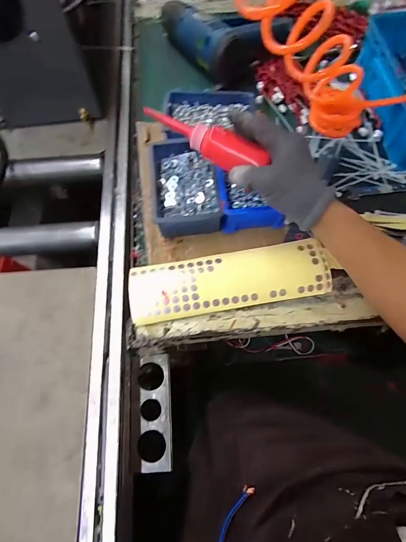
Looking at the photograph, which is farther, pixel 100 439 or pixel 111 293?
pixel 111 293

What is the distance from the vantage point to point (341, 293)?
0.390 metres

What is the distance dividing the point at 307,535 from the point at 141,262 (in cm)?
38.8

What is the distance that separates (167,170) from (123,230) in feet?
0.377

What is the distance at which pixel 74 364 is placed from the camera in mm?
375

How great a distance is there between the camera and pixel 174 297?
1.240 ft

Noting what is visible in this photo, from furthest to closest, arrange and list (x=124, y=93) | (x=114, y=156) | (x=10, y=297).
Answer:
1. (x=124, y=93)
2. (x=114, y=156)
3. (x=10, y=297)

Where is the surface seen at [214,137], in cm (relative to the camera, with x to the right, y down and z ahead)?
(1.4, -15.3, 33.9)

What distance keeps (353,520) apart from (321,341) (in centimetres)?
47.2

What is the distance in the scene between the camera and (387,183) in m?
0.454

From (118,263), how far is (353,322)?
0.342 meters

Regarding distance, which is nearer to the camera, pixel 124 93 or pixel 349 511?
pixel 349 511

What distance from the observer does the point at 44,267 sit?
688 mm

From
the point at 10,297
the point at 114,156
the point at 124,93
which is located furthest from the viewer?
the point at 124,93

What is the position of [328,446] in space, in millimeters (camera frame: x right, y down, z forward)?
(178, 248, 392)

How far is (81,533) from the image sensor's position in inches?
11.92

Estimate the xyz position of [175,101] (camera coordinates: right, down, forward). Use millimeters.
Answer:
(-45, -273, 480)

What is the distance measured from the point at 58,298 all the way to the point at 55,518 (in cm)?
25.8

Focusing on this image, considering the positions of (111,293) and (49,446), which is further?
(111,293)

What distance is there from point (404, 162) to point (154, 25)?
579 mm

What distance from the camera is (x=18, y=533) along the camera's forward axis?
0.306m

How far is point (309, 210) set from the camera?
0.311m

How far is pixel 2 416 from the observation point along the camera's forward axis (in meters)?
0.351
